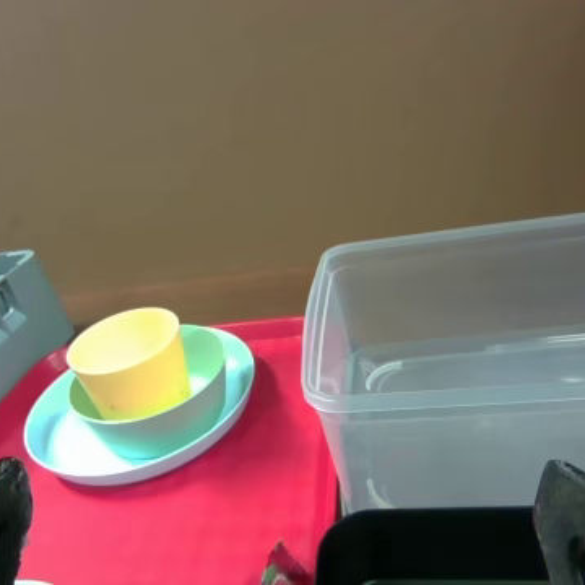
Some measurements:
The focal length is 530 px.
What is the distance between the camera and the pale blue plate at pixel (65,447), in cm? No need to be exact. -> It's 40 cm away.
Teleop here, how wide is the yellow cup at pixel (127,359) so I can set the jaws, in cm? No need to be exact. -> Close to 7 cm.
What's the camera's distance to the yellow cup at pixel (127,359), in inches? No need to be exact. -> I'd say 14 in.
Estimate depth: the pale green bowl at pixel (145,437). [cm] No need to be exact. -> Looks like 35 cm.
